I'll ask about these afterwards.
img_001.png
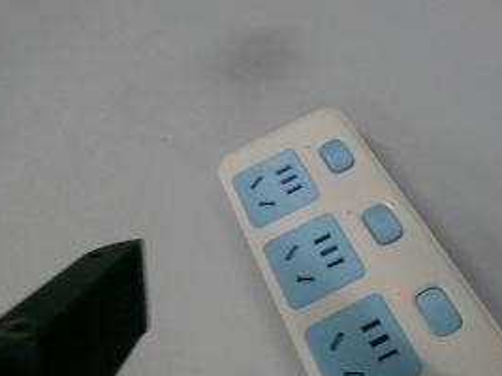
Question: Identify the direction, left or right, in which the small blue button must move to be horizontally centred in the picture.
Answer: left

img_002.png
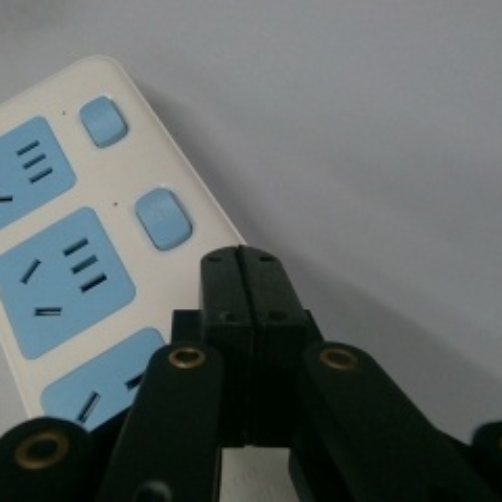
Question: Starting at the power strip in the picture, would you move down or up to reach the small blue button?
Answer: up

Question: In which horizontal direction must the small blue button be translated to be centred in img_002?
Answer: right

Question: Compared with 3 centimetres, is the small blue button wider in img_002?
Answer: no

